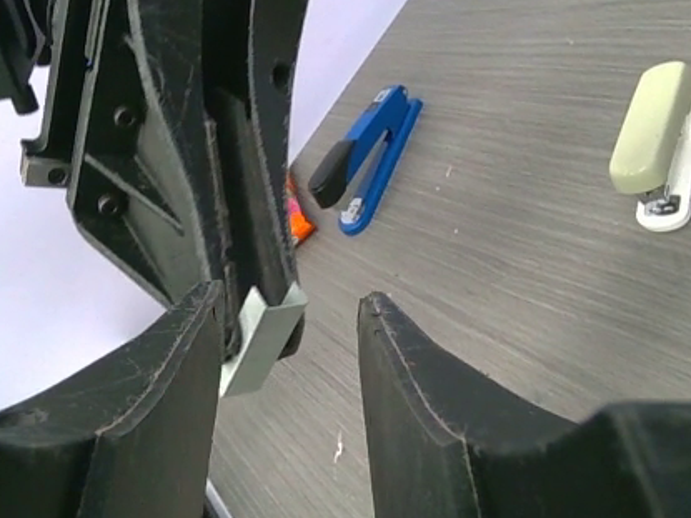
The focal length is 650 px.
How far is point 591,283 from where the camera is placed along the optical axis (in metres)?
0.415

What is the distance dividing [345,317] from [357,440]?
0.111 metres

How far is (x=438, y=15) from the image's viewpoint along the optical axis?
0.700m

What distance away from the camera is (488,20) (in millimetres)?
632

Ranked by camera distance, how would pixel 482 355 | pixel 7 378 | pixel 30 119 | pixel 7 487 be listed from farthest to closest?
pixel 7 378 → pixel 30 119 → pixel 482 355 → pixel 7 487

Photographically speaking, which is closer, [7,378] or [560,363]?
[560,363]

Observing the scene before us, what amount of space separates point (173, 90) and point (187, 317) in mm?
77

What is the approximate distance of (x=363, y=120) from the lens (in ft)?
1.990

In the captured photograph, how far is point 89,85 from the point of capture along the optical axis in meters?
0.187

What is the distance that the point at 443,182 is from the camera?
1.819 feet

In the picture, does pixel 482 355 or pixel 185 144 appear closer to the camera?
pixel 185 144

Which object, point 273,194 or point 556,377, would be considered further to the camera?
point 556,377

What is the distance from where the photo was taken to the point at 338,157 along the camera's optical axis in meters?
0.585

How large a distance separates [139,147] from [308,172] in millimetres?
520

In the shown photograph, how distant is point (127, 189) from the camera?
7.56 inches

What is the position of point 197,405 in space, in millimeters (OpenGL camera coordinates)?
(-26, -25, -112)

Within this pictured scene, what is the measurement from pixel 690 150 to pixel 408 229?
0.222 m

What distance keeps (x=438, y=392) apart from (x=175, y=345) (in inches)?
1.69

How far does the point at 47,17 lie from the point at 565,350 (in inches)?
13.07

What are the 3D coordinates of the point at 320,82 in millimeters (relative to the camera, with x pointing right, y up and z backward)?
(-32, 221, -804)

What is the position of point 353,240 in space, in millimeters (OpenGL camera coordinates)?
(7, 17, -597)

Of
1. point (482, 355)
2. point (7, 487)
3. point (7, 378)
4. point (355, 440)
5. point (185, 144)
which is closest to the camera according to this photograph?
point (7, 487)

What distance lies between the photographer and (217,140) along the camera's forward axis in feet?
0.605
